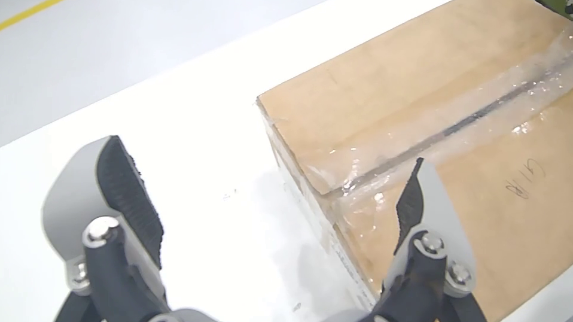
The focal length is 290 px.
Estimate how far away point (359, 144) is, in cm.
23.8
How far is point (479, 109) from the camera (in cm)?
23.6
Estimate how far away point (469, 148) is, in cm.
22.2
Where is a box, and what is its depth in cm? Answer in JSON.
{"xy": [541, 131], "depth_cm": 22.0}
